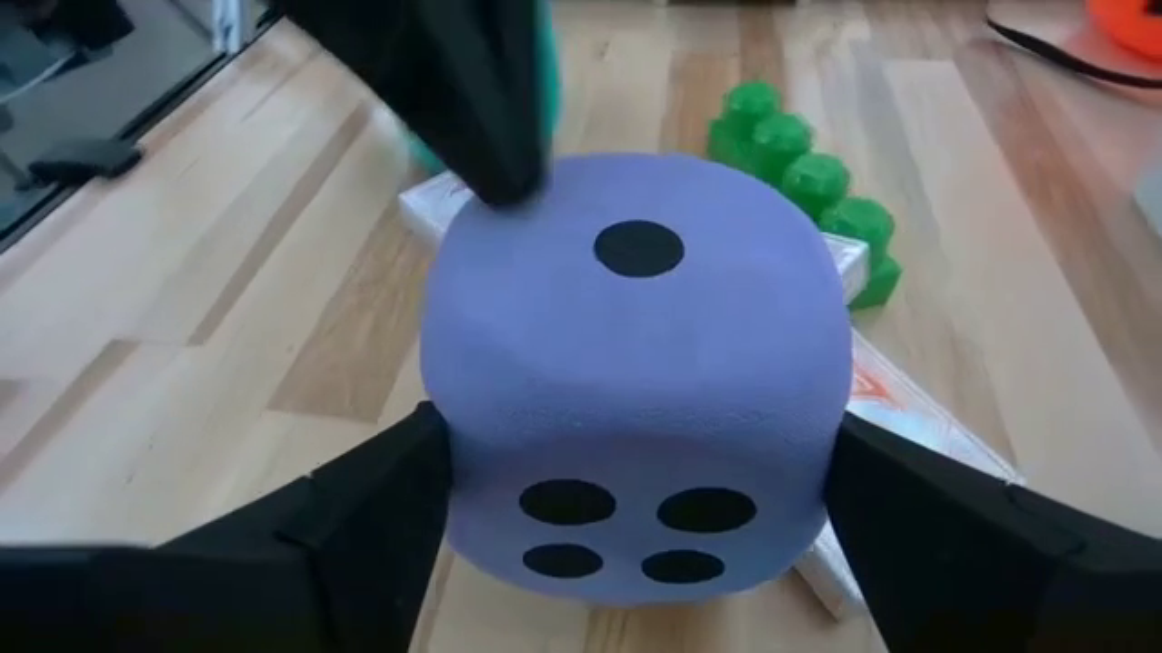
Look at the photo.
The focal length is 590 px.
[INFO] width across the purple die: 7 cm
